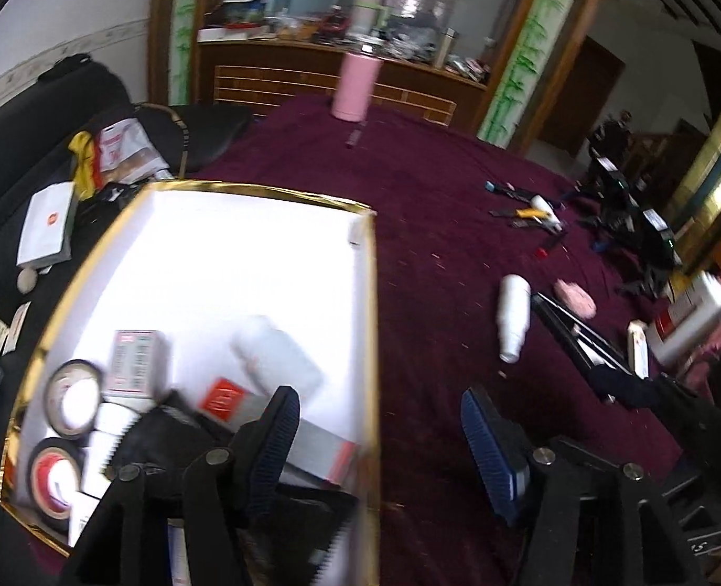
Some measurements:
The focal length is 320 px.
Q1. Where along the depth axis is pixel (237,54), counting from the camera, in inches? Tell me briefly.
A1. Pixel (237,54) lies at roughly 37.5 inches from the camera.

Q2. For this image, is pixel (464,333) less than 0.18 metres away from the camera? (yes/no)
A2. no

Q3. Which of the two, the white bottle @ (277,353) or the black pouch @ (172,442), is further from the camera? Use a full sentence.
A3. As for the white bottle @ (277,353) and the black pouch @ (172,442), the farther away is the white bottle.

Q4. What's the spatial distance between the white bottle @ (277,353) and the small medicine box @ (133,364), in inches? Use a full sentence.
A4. The actual distance between the white bottle @ (277,353) and the small medicine box @ (133,364) is close to 3.6 inches.

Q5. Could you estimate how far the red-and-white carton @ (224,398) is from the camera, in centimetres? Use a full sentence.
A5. Looking through the camera, the red-and-white carton @ (224,398) is about 16.5 centimetres away.

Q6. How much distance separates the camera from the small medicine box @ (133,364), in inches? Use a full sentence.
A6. The small medicine box @ (133,364) lies at roughly 6.1 inches from the camera.

